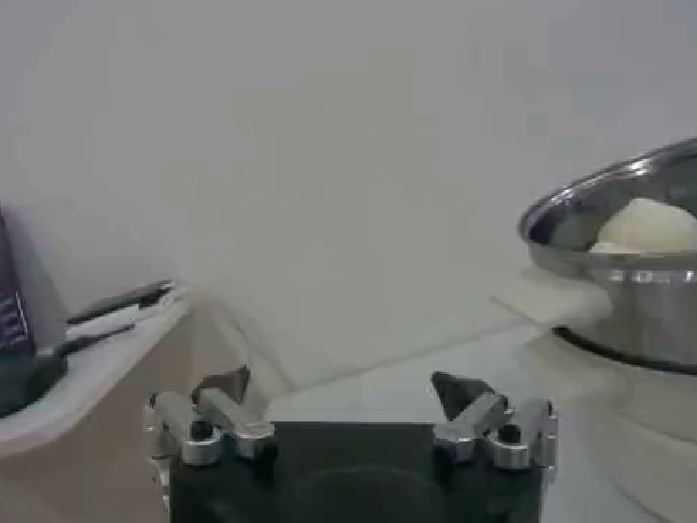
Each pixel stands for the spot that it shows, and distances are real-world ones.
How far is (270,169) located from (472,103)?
0.973 ft

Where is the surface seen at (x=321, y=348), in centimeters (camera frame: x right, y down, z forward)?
(-4.5, 14.0, 75.3)

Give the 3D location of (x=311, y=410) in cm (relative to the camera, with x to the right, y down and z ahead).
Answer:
(-5.6, 22.2, 69.8)

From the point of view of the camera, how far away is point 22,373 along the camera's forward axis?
0.486 meters

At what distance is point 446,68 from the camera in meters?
0.635

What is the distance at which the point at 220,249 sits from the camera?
725mm

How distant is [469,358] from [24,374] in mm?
552

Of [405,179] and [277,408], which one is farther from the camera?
[277,408]

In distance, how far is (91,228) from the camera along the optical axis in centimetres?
73.0

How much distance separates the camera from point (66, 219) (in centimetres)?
72.9

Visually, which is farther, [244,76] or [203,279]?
[203,279]

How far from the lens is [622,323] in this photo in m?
0.298

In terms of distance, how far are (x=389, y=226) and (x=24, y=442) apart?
0.506 m

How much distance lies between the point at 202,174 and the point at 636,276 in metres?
0.588

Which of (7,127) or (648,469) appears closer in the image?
(648,469)

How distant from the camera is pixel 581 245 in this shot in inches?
17.60

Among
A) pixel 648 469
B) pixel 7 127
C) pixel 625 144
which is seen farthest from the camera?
pixel 7 127

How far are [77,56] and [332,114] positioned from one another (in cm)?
39.2

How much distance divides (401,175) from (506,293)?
0.355 m

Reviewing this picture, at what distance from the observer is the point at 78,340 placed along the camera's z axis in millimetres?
642

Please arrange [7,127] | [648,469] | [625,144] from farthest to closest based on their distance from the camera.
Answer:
[7,127] → [625,144] → [648,469]

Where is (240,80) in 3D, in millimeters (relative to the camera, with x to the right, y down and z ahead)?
(-155, -259, 660)

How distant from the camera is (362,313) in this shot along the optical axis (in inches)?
28.88
